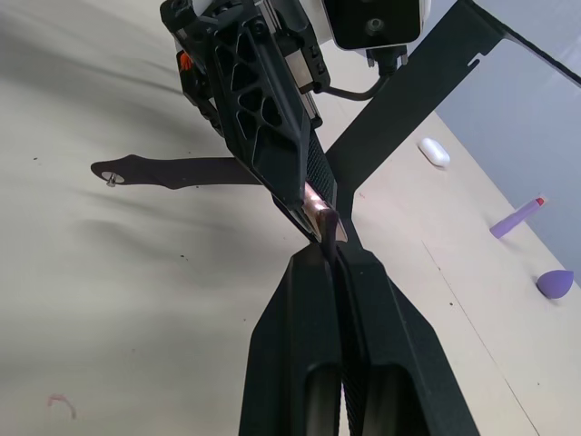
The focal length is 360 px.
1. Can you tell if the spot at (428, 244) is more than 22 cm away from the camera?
yes
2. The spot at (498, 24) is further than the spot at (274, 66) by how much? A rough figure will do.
Just about 9 cm.
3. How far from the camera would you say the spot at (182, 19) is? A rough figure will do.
Estimated at 12 cm.
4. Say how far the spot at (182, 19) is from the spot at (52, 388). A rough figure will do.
Somewhere around 14 cm.
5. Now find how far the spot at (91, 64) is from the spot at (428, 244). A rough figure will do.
It's about 33 cm.
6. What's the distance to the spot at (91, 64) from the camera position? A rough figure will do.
Roughly 26 cm from the viewpoint.
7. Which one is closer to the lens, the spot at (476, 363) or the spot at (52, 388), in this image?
That's the spot at (52, 388).
